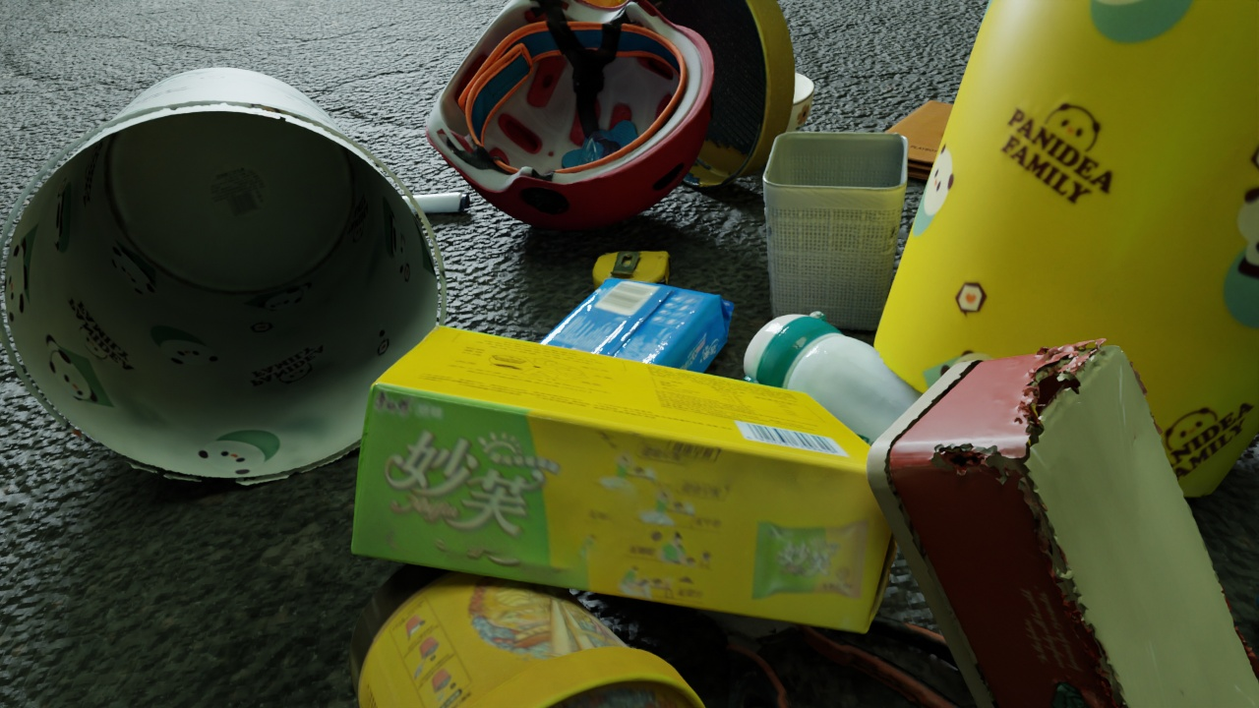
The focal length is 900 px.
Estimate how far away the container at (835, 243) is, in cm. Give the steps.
Opposite edges: (838, 133), (838, 328)
Physical span ≈ 13.6 cm
Apparent span = 328 - 133 = 195 px
Distance = focal length · physical span / apparent span = 900 · 13.6 / 195 = 62.8 cm
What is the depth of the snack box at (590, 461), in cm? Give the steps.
Opposite edges: (359, 448), (891, 537)
Physical span ≈ 24.7 cm
Apparent span = √((891 - 359)² + (537 - 448)²) = 539 px
Distance = focal length · physical span / apparent span = 900 · 24.7 / 539 = 41.2 cm
